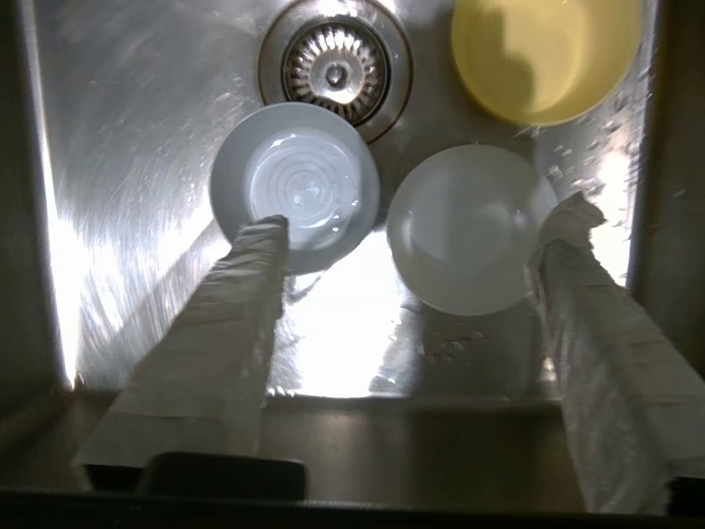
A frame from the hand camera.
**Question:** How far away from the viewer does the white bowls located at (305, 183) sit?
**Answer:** About 37.0 cm

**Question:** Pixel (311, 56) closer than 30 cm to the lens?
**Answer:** No

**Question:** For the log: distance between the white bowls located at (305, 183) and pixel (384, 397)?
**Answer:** About 18.8 cm

